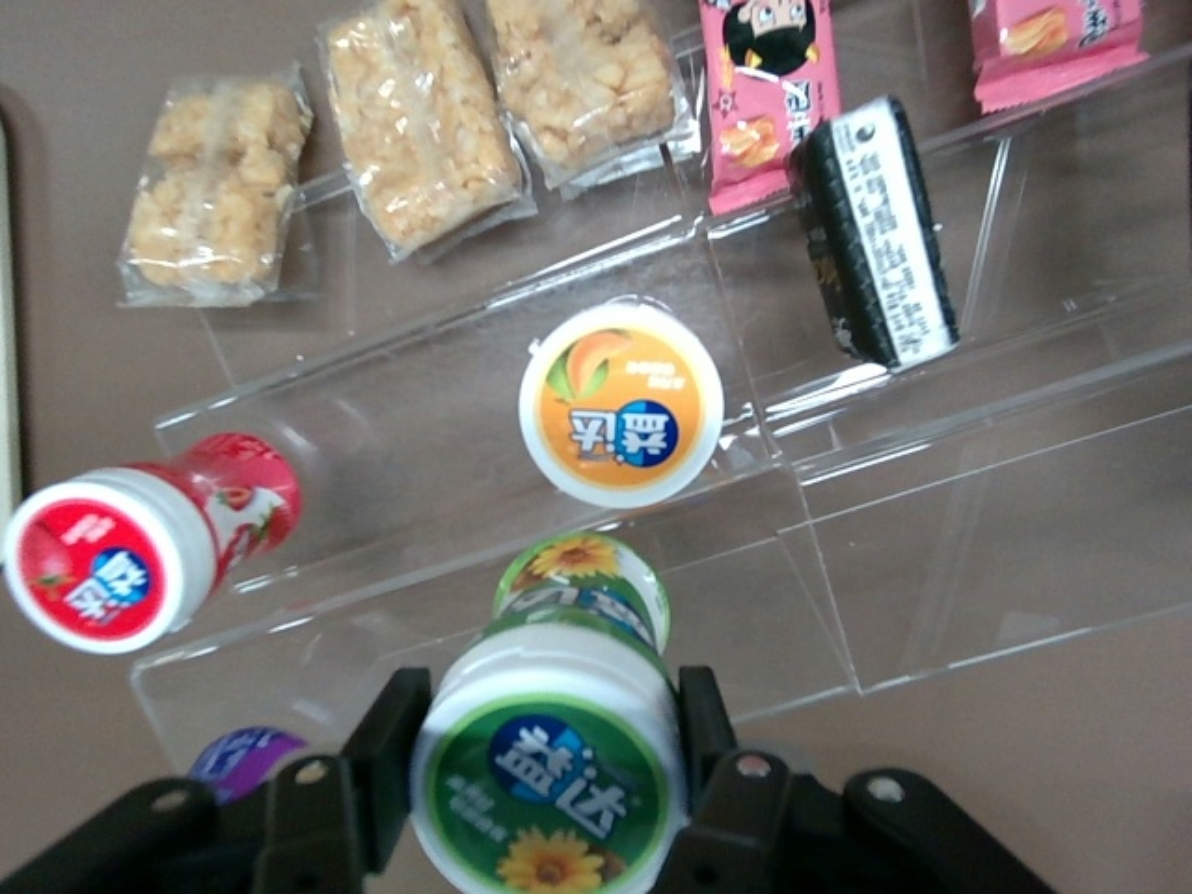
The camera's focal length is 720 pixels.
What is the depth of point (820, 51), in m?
0.264
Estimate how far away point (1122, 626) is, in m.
0.365
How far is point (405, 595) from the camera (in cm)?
38.9
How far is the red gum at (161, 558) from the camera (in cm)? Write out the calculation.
Physical size: about 5.2 cm
Edges: (128, 465), (185, 624)
Size in pixels = sqrt((185 - 128)^2 + (624 - 465)^2) = 169 px
Depth = focal length * physical size / size in pixels = 720 * 5.2 / 169 = 22.2 cm
